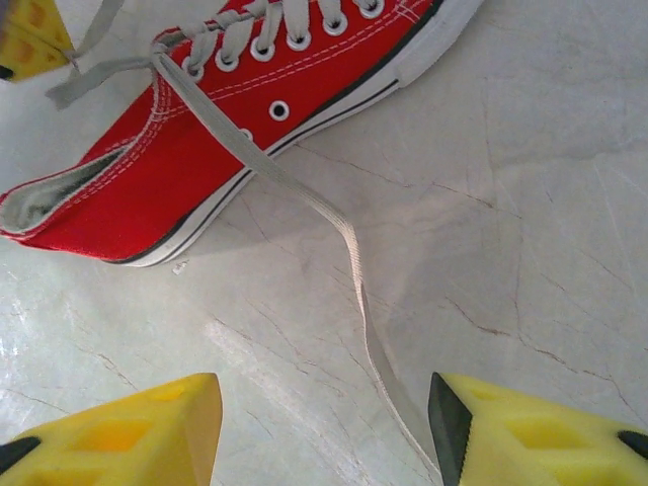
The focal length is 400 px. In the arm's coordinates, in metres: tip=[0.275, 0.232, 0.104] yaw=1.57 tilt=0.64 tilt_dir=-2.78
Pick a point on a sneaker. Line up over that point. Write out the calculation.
Sneaker: at (201, 142)
Where the gripper would land: (377, 346)
Offset right in the image ≈ -0.064 m
Offset up in the image ≈ 0.087 m
Image right, in the arm's axes = (cos(yaw), sin(yaw)) = (cos(1.57), sin(1.57)) = (0.001, 1.000)
Image up, in the arm's axes = (-sin(yaw), cos(yaw)) = (-1.000, 0.001)
Move = offset right × image right + offset up × image up = -0.064 × (0.001, 1.000) + 0.087 × (-1.000, 0.001) = (-0.087, -0.064) m
Target = tip + move = (0.275, 0.232) + (-0.087, -0.064) = (0.188, 0.168) m
Distance to move = √((-0.087)² + (-0.064)²) = 0.108 m
Already lined up (within 0.02 m)? 0.108 ≥ 0.02, so no
